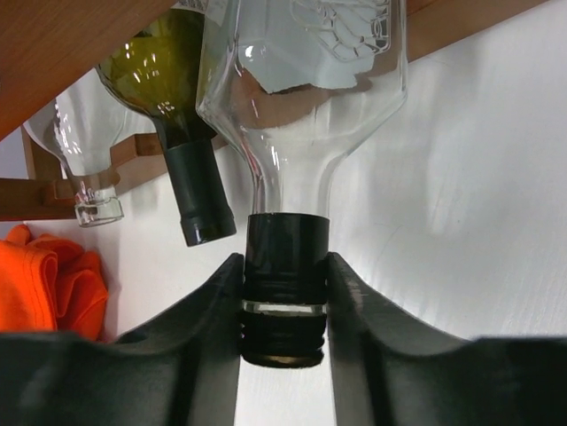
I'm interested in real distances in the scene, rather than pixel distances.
Distance from pixel [463, 157] to pixel [541, 348]? Reply in plain English.

Just about 16.1 centimeters.

Which lies at the greater depth: pixel [213, 178] or pixel [541, 348]? Reply in plain English.

Pixel [213, 178] is farther.

How far away from the viewer does pixel [108, 159] sit? Reply in plain English.

Looks like 26.2 centimeters.

For this image, determine the depth of pixel [484, 119]. Reply in plain English.

I'd estimate 17.3 centimeters.

